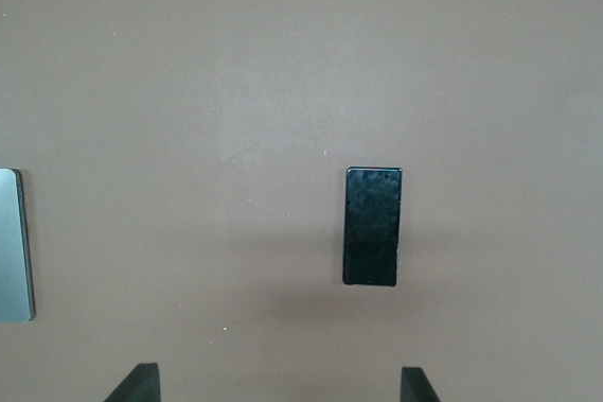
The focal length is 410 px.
the phone seen at (373, 188) above/below tool axis (wrist cam) (cm): 6.6 up
the phone seen at (373, 188) z-depth (cm): 53.5
